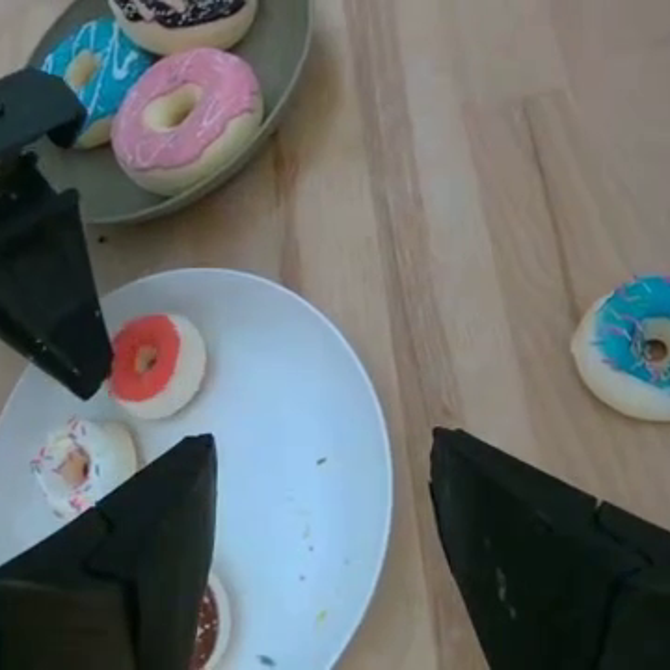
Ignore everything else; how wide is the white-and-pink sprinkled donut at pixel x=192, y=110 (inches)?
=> Roughly 3.2 in
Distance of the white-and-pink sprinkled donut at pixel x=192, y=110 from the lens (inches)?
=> Roughly 11.9 in
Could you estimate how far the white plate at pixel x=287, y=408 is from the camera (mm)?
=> Roughly 255 mm
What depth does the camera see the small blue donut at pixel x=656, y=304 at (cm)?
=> Roughly 20.4 cm
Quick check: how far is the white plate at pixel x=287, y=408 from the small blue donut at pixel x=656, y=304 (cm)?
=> Roughly 14.0 cm
